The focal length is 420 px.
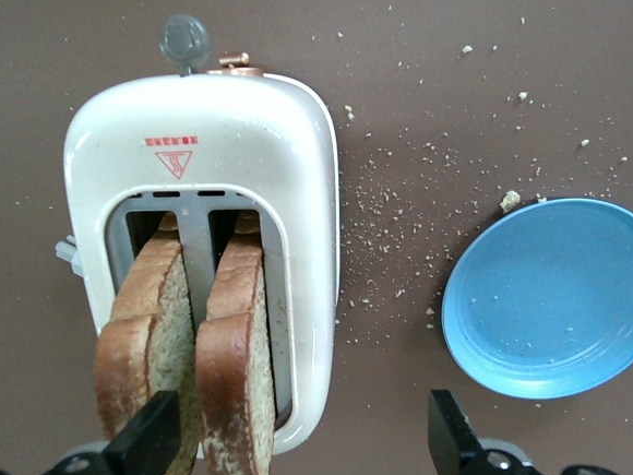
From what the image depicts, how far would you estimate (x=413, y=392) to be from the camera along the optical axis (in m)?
0.43

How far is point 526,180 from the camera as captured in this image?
348 mm

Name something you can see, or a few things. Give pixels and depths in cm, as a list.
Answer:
- toaster [221, 157]: 19.3 cm

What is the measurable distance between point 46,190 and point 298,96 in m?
0.26

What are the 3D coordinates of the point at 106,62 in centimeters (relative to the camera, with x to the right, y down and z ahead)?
(-16.4, -13.6, 33.4)

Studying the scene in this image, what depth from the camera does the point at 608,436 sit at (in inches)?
17.05

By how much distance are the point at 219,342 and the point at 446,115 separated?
0.861 feet

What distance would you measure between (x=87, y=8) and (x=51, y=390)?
369mm

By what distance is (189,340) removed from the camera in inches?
8.85

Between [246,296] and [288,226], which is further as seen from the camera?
[288,226]

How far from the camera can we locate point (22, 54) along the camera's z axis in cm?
33.6

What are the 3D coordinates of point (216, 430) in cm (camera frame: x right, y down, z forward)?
(-3.7, 7.1, 15.6)

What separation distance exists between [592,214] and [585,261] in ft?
0.16

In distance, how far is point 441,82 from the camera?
0.33m

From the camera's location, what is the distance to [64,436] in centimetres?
46.6

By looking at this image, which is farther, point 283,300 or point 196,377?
point 283,300

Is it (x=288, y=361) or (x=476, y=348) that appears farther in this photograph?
(x=476, y=348)

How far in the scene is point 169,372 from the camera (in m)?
0.19
